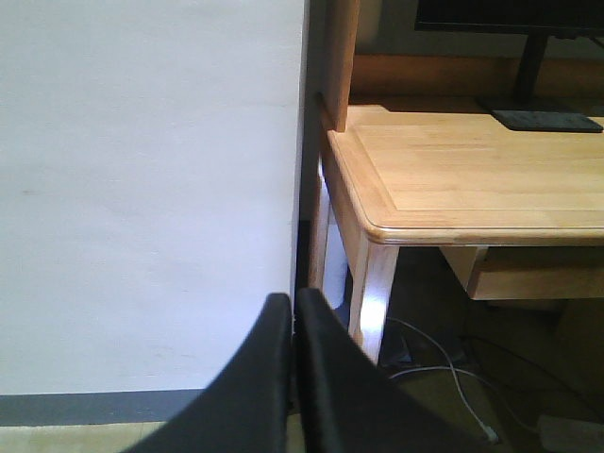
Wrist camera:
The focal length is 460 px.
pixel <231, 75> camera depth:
0.718 m
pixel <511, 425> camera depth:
1.175 m
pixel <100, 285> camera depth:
0.903 m
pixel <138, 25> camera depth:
0.672 m
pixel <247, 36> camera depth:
0.690 m
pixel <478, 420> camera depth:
1.181 m
